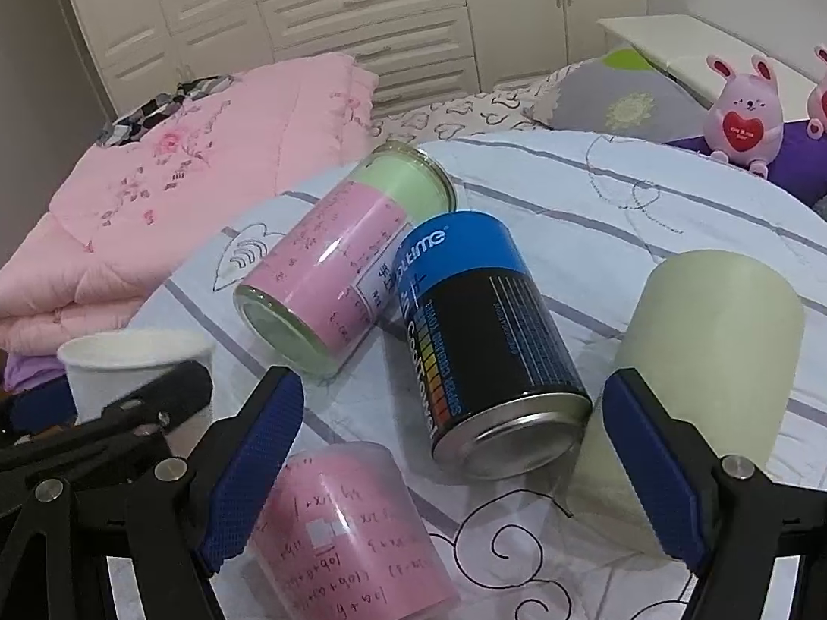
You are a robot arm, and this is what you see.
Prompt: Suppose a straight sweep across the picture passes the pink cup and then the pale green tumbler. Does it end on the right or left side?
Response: Right

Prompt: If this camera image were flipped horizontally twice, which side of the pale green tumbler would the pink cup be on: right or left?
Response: Left

